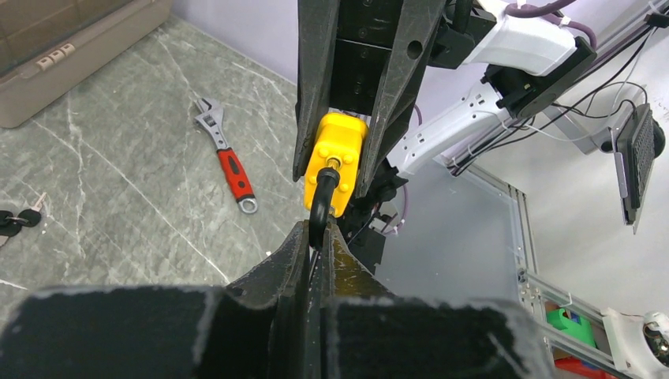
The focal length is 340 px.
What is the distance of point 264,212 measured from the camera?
60.6 cm

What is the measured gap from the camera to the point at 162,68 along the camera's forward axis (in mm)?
665

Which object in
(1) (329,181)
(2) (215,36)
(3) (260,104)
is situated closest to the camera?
(1) (329,181)

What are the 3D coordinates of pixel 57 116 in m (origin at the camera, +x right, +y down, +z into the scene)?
(-0.432, -0.118, 0.527)

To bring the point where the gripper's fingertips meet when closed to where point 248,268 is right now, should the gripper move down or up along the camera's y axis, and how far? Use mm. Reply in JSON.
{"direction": "down", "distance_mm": 105}

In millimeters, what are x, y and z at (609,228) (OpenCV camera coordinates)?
(1041, 139, 1270)

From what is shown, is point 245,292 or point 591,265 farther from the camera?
point 591,265

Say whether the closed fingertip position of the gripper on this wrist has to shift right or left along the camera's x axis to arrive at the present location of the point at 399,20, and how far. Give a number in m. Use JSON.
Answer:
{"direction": "right", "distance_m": 0.040}

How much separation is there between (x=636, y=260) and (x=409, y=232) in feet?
4.29

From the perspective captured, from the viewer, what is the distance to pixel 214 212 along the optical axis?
1.852 ft

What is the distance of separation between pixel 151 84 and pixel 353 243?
0.48 m

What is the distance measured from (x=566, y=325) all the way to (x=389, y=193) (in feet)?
1.94

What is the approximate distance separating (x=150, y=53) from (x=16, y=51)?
0.901 ft

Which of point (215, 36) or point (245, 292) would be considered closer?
point (245, 292)

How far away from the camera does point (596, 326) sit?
2.834 feet

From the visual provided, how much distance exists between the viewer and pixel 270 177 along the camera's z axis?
25.60 inches

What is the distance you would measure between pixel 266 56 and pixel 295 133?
0.779 feet

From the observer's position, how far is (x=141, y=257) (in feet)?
1.58

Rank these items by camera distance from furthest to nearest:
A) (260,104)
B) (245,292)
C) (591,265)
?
1. (591,265)
2. (260,104)
3. (245,292)

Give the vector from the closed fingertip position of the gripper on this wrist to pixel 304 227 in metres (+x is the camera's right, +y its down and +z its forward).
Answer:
(-0.005, -0.003, -0.017)

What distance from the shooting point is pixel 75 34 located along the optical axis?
485 millimetres

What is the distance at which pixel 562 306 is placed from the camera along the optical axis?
0.84 metres

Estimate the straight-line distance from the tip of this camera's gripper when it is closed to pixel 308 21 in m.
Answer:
0.11

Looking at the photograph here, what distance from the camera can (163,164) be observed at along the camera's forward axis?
22.27 inches

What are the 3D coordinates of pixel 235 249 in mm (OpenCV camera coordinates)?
(-158, 94, 547)

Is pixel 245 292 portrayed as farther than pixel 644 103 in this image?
No

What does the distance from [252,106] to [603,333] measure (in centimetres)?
101.8
